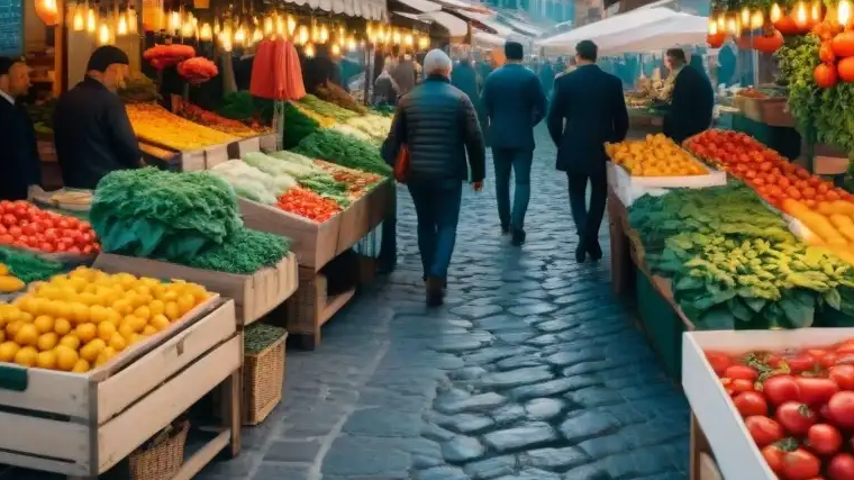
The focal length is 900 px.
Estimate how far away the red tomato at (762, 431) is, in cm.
304.5
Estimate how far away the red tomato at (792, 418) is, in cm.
308.6
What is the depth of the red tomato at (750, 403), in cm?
321.9
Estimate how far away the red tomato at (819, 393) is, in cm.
316.8
